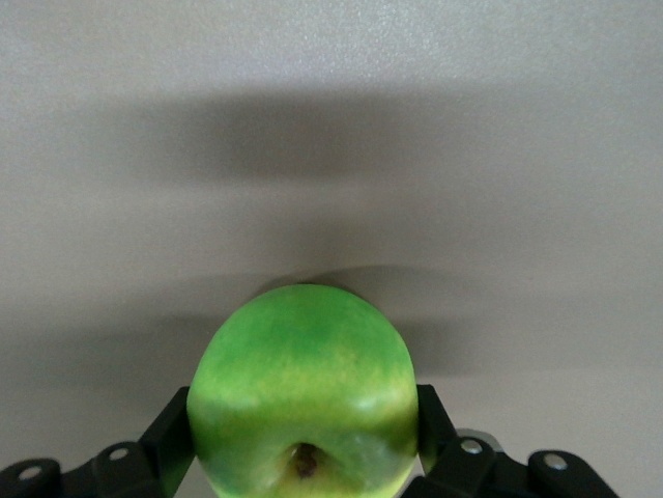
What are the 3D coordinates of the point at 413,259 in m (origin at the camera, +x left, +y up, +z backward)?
(-0.033, -0.004, -0.164)

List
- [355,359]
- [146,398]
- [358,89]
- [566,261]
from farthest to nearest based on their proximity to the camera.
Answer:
[146,398] → [566,261] → [358,89] → [355,359]

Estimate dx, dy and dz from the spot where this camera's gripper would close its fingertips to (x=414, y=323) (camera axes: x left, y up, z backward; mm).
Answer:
(-46, 28, -12)

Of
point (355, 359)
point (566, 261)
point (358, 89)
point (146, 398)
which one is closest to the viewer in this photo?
point (355, 359)

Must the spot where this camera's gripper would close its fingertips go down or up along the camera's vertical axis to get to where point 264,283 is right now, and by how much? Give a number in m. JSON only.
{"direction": "up", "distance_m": 0.046}

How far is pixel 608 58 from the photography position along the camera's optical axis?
5.26 inches

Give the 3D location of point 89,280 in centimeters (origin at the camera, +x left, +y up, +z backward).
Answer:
(10.7, -1.3, -17.4)

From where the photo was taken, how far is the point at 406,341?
7.08 inches

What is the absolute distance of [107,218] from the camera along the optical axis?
0.163m

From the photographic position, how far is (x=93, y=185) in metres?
0.158

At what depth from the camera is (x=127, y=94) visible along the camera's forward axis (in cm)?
14.4

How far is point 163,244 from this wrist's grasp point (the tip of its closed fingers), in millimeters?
87

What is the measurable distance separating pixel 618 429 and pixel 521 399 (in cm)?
5.2

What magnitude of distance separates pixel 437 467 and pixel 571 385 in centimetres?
12.3

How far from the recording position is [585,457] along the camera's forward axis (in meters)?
0.202

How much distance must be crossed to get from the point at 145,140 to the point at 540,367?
0.634 feet

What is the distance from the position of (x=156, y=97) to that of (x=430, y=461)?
0.505 feet

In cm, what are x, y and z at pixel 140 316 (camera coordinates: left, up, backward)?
(8.7, -3.0, -18.0)

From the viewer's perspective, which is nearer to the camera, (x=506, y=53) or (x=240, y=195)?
(x=506, y=53)

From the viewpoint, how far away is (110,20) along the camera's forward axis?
0.443 feet

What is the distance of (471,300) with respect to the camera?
6.70 inches

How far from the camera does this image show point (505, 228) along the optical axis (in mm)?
158

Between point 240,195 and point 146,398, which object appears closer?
point 240,195

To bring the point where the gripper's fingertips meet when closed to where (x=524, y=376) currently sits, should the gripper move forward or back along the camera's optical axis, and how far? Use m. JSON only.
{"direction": "forward", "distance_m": 0.020}

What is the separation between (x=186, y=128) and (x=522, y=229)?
134 mm

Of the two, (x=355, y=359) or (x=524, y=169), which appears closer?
(x=355, y=359)

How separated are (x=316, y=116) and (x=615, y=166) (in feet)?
0.367
